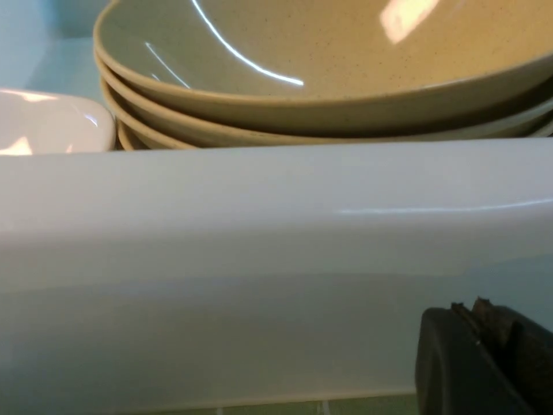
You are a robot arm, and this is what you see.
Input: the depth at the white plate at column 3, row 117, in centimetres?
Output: Estimated at 27.2 cm.
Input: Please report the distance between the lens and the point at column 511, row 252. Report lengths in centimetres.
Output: Roughly 13.9 cm.
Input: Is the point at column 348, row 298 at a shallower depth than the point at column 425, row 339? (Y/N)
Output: N
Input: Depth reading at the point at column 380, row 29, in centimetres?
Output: 32.6 cm or so.
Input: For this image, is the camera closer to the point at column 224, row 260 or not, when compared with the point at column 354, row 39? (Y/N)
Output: Y
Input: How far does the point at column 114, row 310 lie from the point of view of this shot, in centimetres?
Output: About 14.1 cm from the camera.
